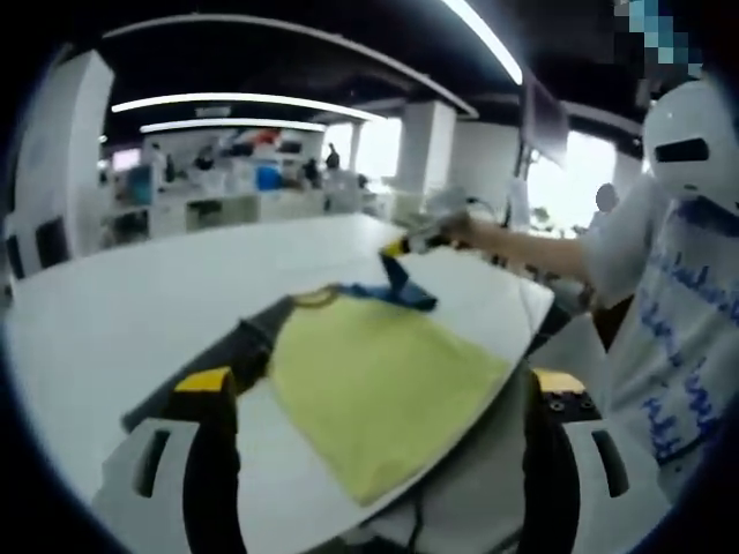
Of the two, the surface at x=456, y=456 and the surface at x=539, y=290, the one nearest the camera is the surface at x=456, y=456.
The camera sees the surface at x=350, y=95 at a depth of 414.5 centimeters.
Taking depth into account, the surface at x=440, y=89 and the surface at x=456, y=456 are 459.2 centimeters apart.
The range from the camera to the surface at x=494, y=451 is 24.1 centimeters.
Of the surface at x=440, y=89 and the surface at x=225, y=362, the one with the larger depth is the surface at x=440, y=89.
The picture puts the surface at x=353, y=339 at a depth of 44.0 centimeters.
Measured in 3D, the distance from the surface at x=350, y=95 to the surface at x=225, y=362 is 539.3 centimeters.
